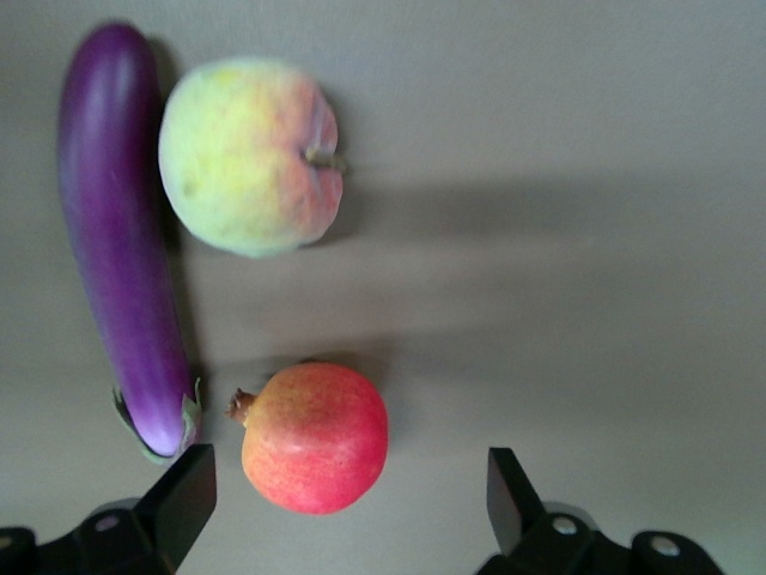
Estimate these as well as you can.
With x counting up from the image's left edge, would assigning the red fruit at x=315, y=446's x to the purple eggplant by mistake give an x that is too small or too large?

too large

Which way would a fan aimed from the red fruit at x=315, y=446 at the purple eggplant push the air, left or right as seen by the camera?

left

If this photo were rotated 90 degrees counterclockwise, would the peach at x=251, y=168 end up nearer the bottom or top?

bottom

Moving the peach the greatest distance sideways to touch a side border, which border, right or left, would it touch?

right

If the picture were flipped upside down, would the red fruit at x=315, y=446 be above the peach?

yes

